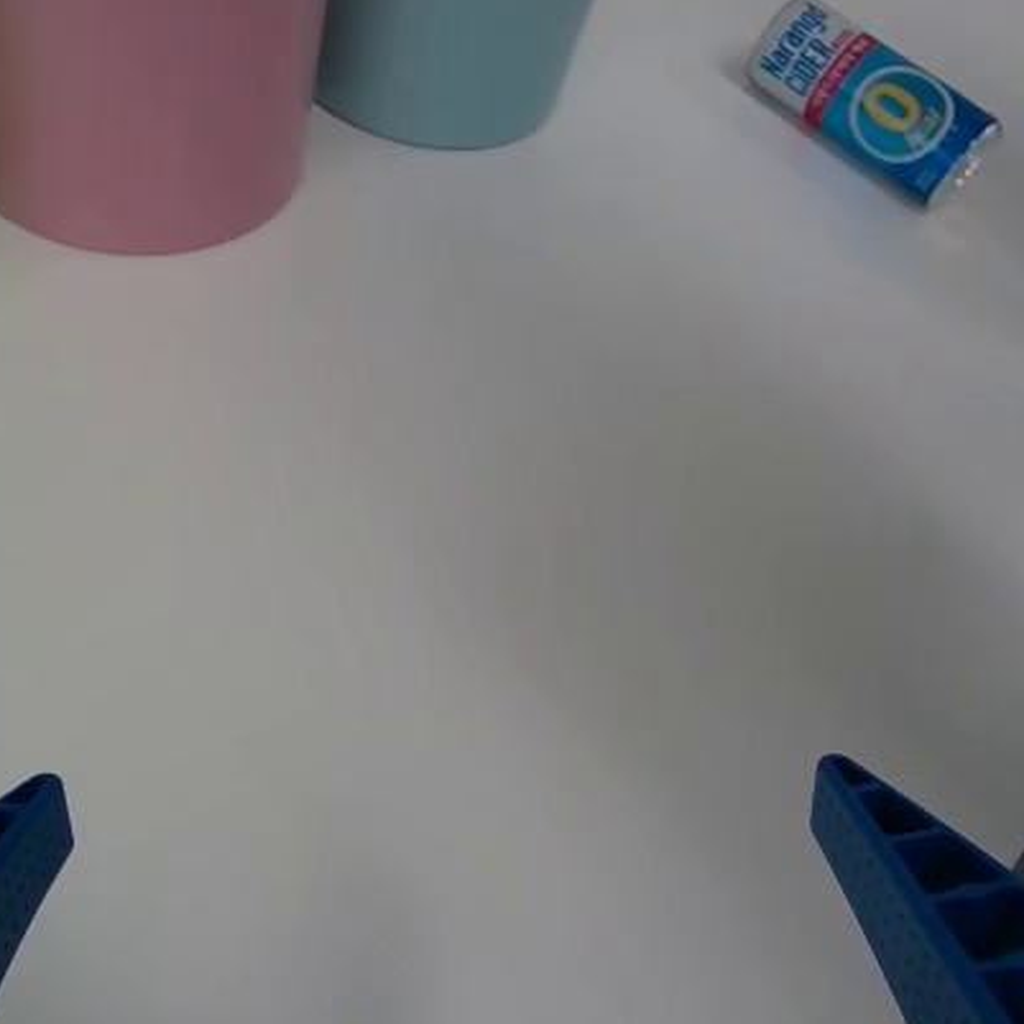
What is the real-world size of the small blue-and-white can at its longest (centimetres)? A rough figure will do. Spell it out.
Thirteen centimetres

